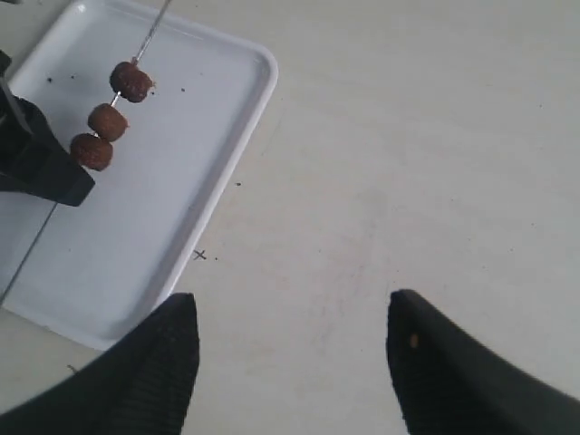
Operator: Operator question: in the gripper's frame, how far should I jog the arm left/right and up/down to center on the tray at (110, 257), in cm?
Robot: left 12.5 cm, then down 7.6 cm
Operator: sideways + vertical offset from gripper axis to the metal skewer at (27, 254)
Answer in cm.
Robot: left 18.3 cm, then down 7.3 cm
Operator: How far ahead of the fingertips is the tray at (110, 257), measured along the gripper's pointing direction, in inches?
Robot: 7.3 in
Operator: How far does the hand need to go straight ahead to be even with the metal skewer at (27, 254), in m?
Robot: 0.186 m
